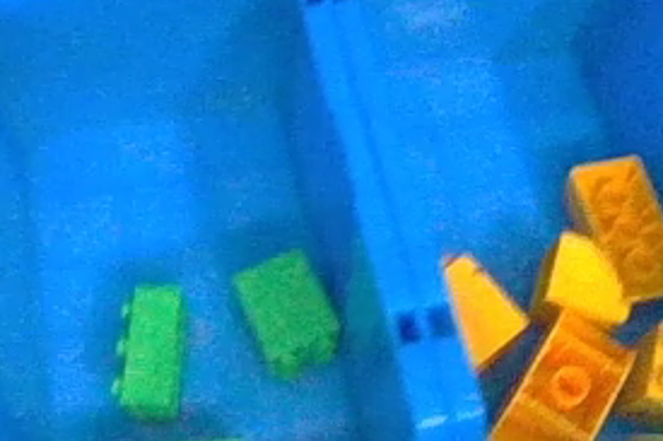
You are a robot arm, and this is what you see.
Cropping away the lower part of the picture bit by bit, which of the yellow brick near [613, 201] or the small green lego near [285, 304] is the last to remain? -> The yellow brick.
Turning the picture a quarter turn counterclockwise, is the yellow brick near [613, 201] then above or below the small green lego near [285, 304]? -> Above.
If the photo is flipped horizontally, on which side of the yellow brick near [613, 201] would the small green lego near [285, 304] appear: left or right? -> Right.
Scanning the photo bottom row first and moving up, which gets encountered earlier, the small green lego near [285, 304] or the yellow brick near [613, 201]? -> The small green lego.
